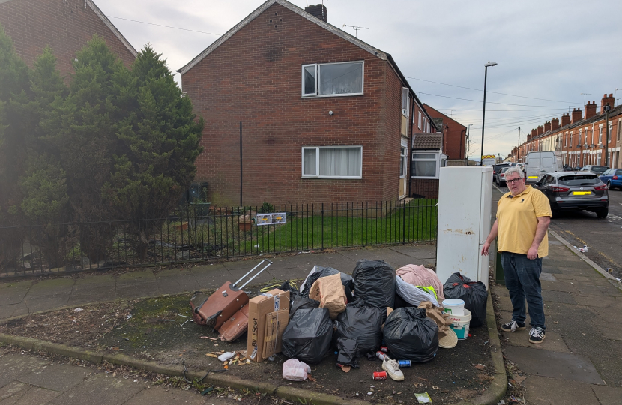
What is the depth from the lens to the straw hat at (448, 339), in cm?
419.1
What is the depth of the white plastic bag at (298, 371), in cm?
358.2
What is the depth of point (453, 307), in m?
4.414
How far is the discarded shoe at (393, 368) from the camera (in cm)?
364.5
